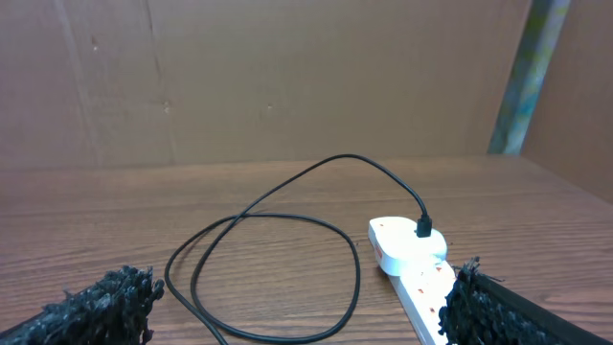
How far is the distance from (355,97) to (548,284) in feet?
1.350

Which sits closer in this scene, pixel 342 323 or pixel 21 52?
pixel 342 323

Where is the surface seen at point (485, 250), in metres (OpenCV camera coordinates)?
(0.228, 0.100, 0.388)

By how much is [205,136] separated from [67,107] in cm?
24.6

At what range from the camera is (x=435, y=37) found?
0.571 meters

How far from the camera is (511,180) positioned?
565 mm

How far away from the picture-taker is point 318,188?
53.6 centimetres

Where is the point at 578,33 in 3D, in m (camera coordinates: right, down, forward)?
(0.484, -0.243, 0.543)

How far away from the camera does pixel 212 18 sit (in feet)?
1.717

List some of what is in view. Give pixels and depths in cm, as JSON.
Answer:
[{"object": "brown cardboard wall", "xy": [288, 77], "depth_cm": 57.5}]

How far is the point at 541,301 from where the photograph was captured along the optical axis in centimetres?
31.7

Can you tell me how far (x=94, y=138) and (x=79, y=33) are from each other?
0.607ft

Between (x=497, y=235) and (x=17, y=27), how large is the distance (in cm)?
79.6

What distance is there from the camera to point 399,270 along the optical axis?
0.311 m

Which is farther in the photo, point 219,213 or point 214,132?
point 214,132

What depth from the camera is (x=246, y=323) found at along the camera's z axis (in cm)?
29.4

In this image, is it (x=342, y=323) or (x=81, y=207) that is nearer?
(x=342, y=323)

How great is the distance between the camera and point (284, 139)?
0.624 m
